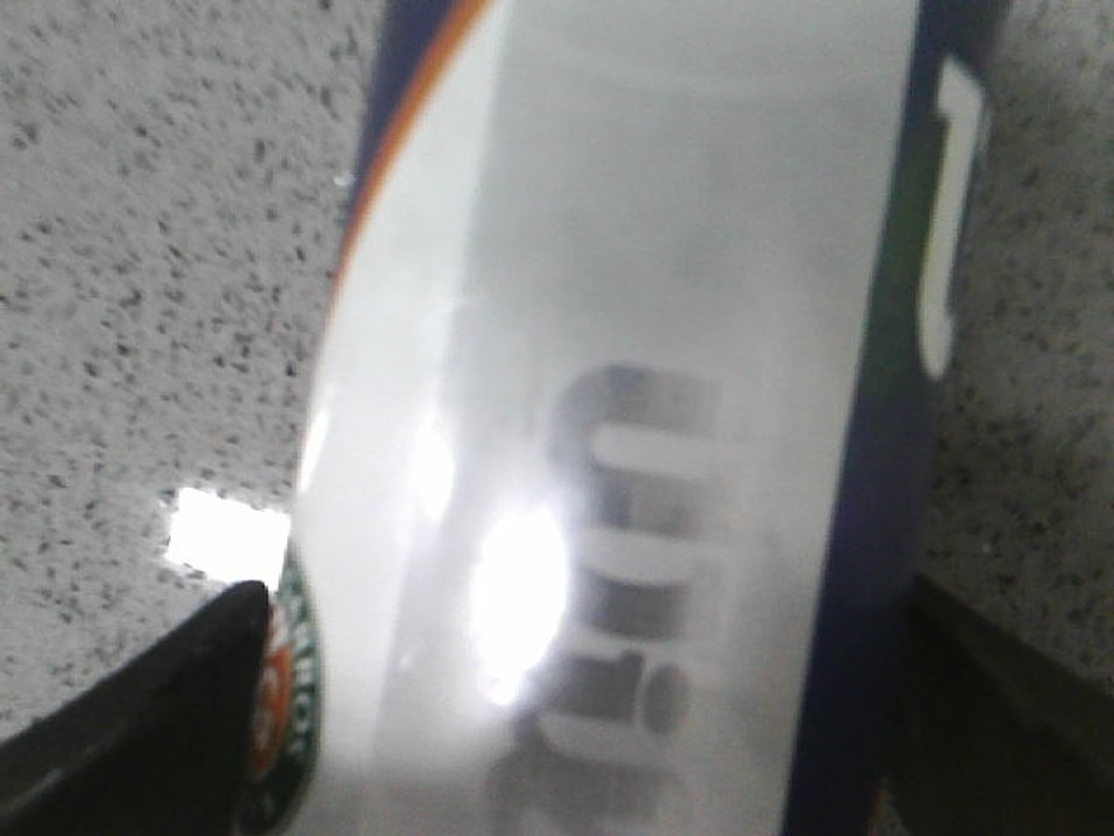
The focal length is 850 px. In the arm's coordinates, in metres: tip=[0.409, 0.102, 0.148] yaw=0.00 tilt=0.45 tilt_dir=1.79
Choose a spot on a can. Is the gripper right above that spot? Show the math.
Can: at (627, 438)
Going straight down, the gripper lands at: (573, 633)
Offset right in the image ~ 0.010 m
Offset up in the image ~ 0.025 m
Image right, in the arm's axes = (cos(yaw), sin(yaw)) = (cos(0.00), sin(0.00)) = (1.000, 0.000)
Image up, in the arm's axes = (-sin(yaw), cos(yaw)) = (0.000, 1.000)
Move = offset right * image right + offset up * image up = 0.010 * (1.000, 0.000) + 0.025 * (0.000, 1.000) = (0.010, 0.025) m
Target = tip + move = (0.409, 0.102) + (0.010, 0.025) = (0.419, 0.127) m
Distance to move = sqrt(0.010**2 + 0.025**2) = 0.027 m
Lined up (within 0.02 m)? 0.027 >= 0.02, so no
